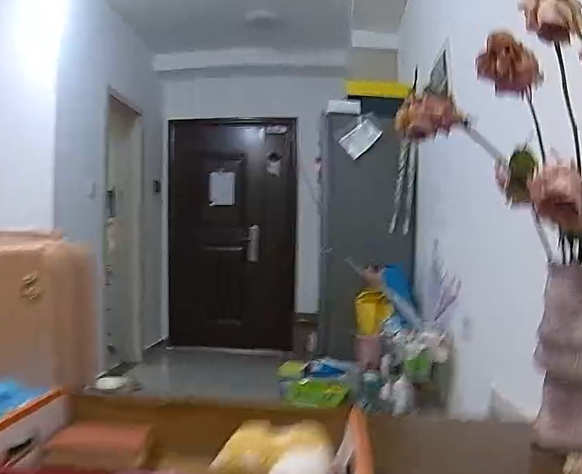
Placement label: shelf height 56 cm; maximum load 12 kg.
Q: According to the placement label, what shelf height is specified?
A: The specified shelf height is 56 cm.
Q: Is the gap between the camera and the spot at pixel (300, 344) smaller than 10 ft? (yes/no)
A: No
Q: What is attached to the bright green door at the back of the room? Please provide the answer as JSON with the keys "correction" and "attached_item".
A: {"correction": "The door is dark brown, not bright green.", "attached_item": "a white sheet of paper"}
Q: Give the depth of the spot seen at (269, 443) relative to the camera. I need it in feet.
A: In camera coordinates, the spot seen at (269, 443) has a depth of 1.6 ft.
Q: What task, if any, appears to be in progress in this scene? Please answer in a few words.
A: No clear task is visible.
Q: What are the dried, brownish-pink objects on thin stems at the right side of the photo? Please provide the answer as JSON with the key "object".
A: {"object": "dried flowers"}
